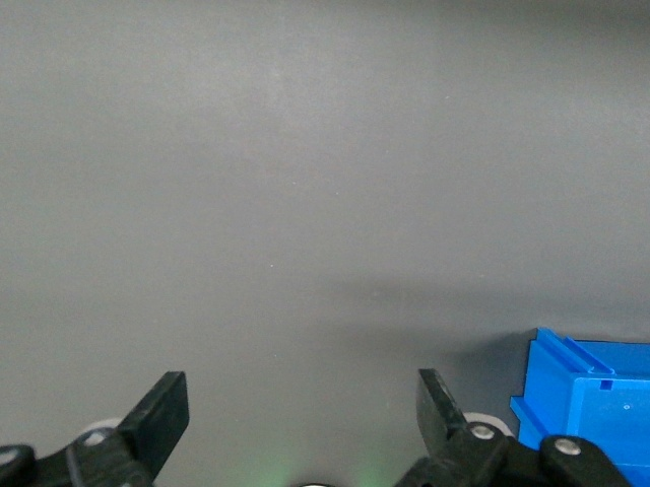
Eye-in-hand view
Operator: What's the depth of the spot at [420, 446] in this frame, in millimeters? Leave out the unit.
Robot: 632
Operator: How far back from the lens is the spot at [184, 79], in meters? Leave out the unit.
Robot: 0.542
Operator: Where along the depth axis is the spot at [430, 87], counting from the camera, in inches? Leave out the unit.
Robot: 20.8
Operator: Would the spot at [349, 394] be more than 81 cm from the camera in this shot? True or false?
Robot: False.
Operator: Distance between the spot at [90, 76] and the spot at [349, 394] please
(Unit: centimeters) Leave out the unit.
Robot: 60.2
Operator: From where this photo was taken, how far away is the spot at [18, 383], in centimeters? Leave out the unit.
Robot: 64.3
